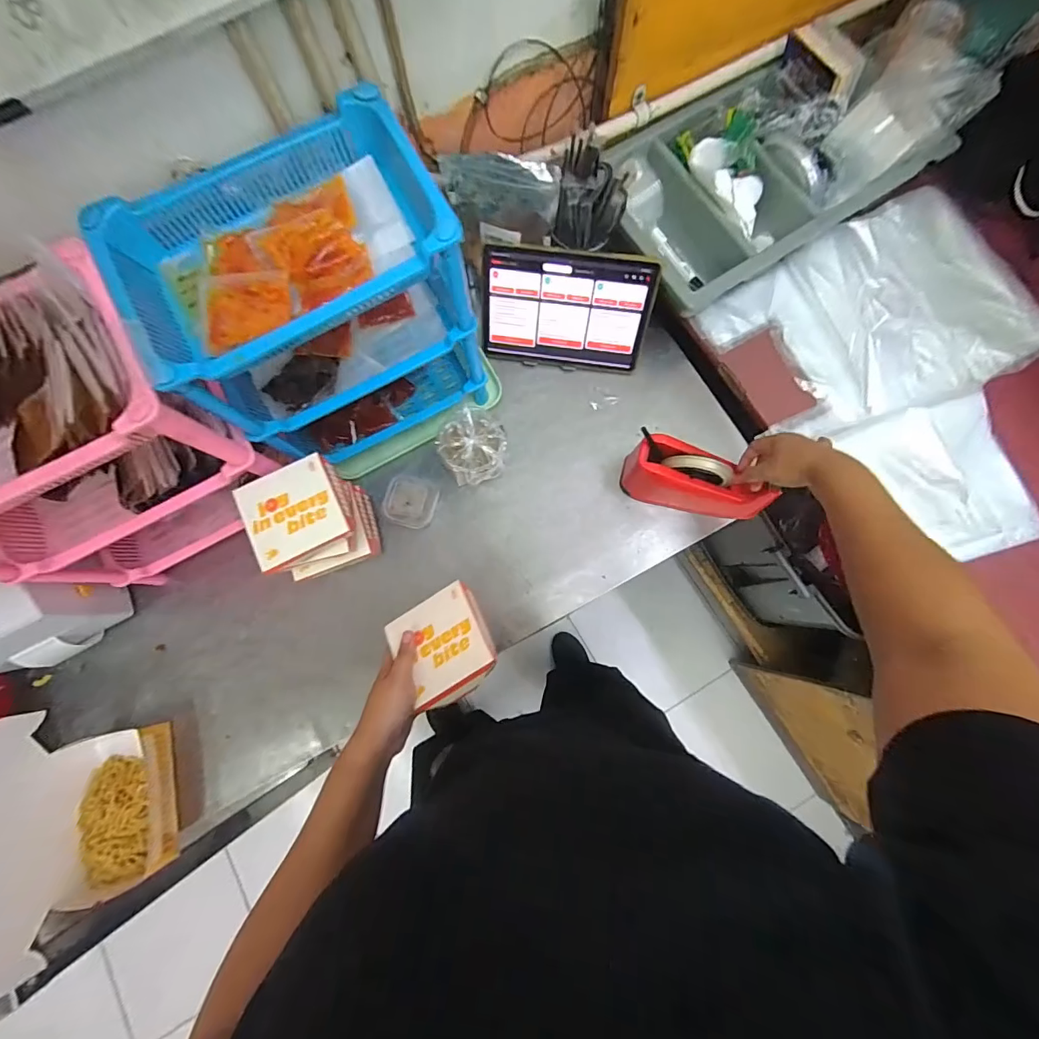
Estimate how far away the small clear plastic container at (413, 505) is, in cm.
68.0
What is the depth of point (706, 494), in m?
0.611
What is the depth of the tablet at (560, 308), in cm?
67.8
